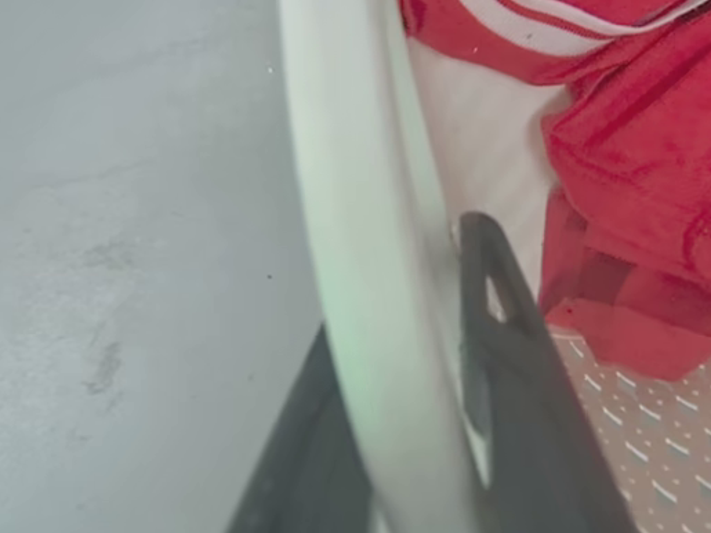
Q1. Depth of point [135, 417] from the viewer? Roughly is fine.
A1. ~31 centimeters

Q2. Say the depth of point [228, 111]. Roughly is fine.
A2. ~26 centimeters

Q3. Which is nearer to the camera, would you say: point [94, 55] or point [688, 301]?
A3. point [688, 301]

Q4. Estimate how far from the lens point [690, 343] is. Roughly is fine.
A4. ~22 centimeters

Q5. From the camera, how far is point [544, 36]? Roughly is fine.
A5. ~22 centimeters

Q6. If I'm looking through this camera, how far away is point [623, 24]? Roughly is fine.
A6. ~21 centimeters

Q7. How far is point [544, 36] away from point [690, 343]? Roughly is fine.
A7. ~12 centimeters

